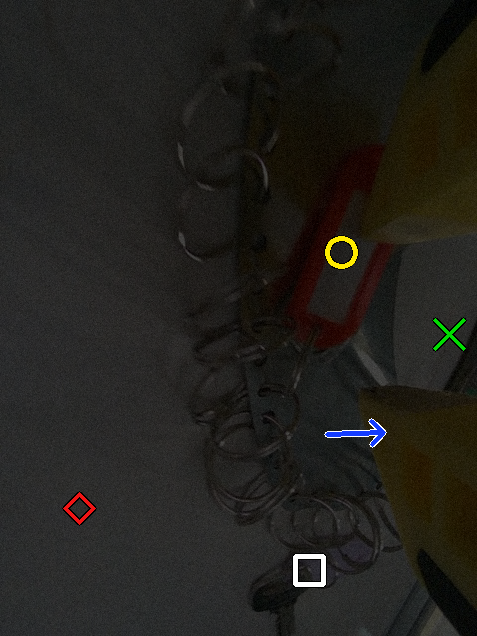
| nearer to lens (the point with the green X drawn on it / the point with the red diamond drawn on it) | The point with the red diamond drawn on it |
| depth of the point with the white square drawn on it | 15.5 cm |
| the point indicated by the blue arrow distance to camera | 7.7 cm |
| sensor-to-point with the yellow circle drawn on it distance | 9.0 cm |
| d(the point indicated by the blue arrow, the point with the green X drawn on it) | 7.9 cm |
